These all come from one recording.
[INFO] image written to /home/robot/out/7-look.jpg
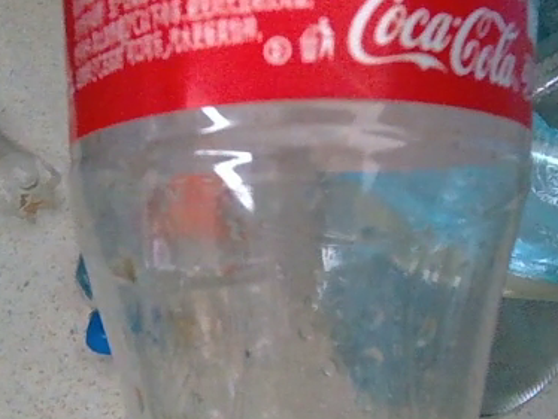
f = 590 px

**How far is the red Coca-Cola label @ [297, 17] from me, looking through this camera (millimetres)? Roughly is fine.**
59

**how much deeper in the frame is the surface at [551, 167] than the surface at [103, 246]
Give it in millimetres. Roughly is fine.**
131

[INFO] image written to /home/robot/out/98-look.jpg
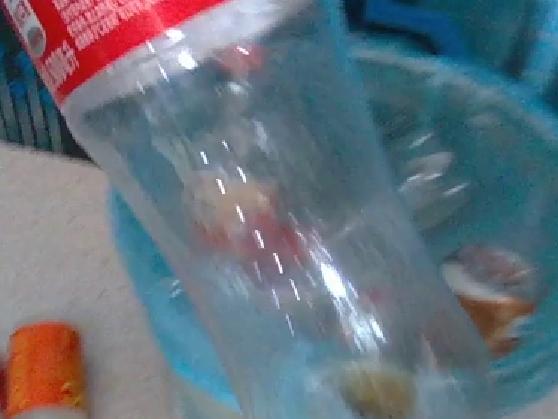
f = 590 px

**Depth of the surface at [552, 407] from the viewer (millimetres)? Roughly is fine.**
536

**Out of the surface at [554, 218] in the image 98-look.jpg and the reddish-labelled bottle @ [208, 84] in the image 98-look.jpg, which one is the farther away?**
surface at [554, 218] in the image 98-look.jpg

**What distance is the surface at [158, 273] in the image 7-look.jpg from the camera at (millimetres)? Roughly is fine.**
64

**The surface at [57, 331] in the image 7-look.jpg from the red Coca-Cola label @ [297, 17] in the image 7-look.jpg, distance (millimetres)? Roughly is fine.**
450

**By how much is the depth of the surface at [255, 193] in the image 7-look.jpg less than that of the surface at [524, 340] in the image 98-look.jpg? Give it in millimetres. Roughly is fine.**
201

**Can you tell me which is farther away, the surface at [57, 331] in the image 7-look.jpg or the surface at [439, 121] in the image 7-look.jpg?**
surface at [57, 331] in the image 7-look.jpg

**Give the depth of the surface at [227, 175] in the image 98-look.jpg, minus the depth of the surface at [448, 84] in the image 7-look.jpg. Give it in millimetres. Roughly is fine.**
55

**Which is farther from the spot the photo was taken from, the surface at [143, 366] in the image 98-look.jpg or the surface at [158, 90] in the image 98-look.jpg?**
surface at [143, 366] in the image 98-look.jpg

